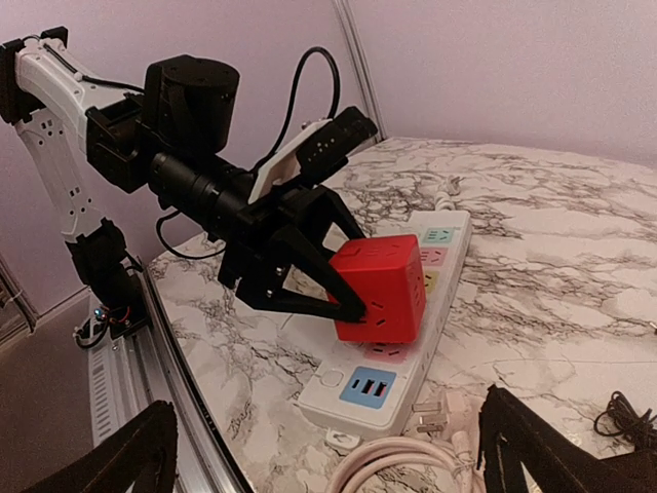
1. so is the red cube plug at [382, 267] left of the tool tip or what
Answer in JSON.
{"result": false}
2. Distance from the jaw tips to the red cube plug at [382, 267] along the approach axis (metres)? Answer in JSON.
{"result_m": 0.131}
